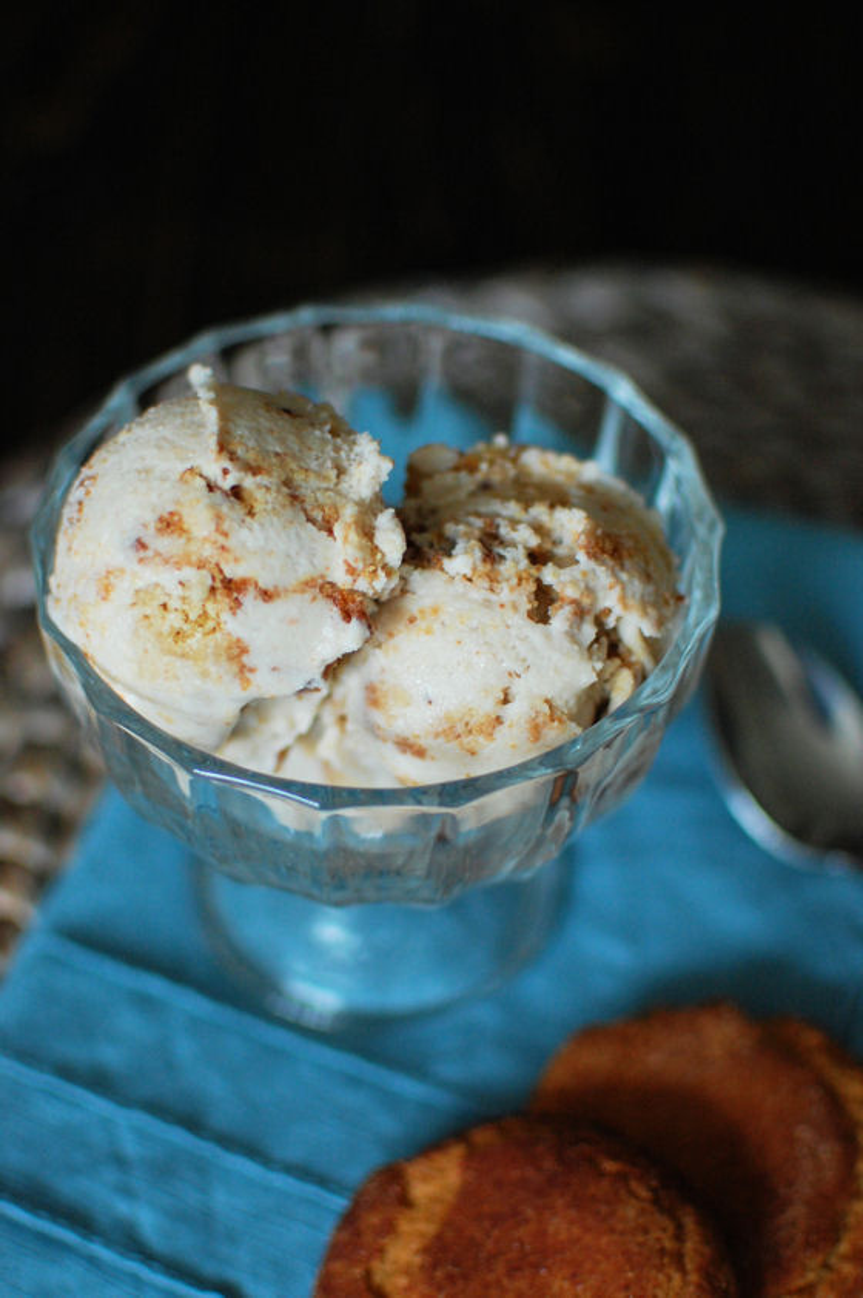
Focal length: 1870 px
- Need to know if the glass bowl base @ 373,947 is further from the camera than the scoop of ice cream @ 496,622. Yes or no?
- yes
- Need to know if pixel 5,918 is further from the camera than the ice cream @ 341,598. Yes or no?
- yes
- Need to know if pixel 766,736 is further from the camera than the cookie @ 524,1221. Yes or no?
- yes
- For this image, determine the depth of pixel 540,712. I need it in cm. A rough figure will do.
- About 26 cm from the camera.
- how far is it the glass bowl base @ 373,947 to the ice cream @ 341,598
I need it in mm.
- Somewhere around 93 mm.
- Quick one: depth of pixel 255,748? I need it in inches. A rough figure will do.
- Roughly 11 in from the viewpoint.
